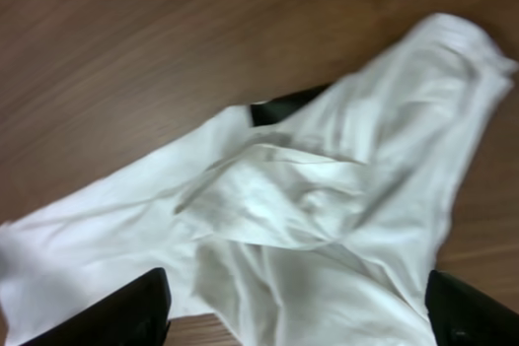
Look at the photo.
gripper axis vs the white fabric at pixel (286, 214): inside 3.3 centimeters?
No.
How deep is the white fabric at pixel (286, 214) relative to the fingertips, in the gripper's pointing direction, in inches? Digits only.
5.1
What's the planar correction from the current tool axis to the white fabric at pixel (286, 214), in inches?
left: 0.6 and down: 2.3
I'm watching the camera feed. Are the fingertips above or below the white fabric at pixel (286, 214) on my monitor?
Below.
